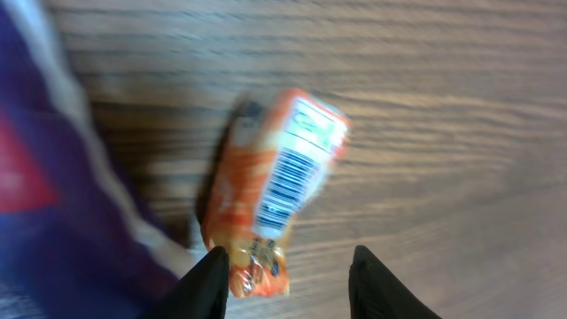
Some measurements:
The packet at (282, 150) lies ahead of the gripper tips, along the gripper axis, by 32 mm.
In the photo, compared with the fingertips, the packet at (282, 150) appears higher.
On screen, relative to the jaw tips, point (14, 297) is lower.
